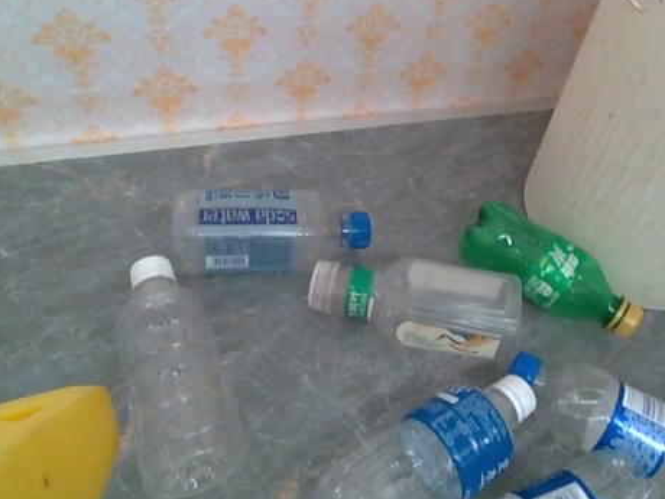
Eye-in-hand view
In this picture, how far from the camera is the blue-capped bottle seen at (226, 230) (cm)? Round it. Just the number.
43
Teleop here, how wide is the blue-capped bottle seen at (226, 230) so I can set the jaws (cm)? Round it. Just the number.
7
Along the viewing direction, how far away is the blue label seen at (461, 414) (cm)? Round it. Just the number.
36
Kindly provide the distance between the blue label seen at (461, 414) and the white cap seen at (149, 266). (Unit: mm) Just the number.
242
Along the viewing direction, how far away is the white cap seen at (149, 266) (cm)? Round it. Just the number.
41
